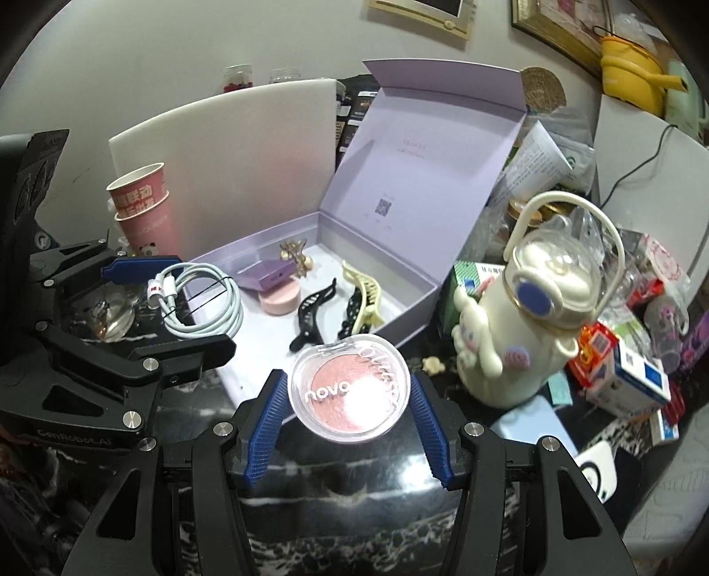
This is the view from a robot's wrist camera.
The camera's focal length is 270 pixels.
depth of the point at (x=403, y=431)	22.1 cm
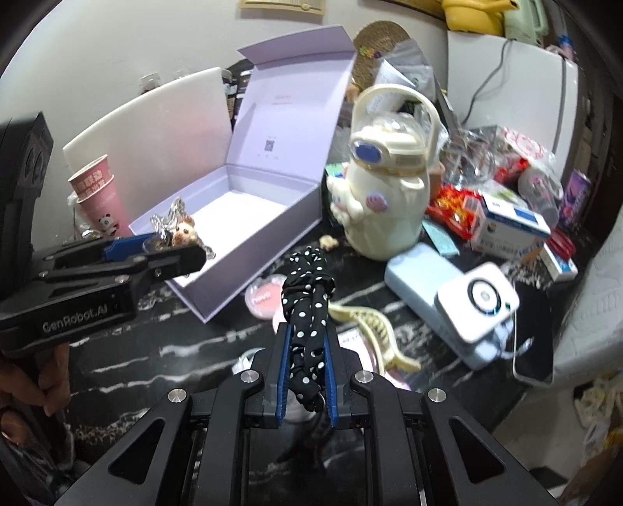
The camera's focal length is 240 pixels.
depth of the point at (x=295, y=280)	13.6 cm
